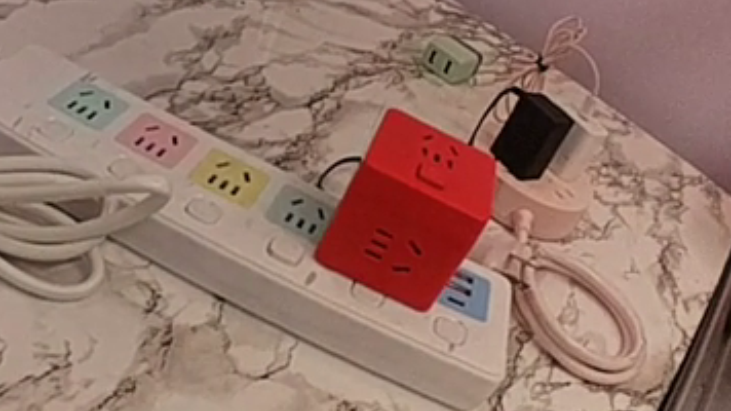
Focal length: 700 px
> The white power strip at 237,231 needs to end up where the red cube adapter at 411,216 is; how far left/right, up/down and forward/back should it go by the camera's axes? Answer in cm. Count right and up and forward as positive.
(+7.5, +1.1, -2.7)
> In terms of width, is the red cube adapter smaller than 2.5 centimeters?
No
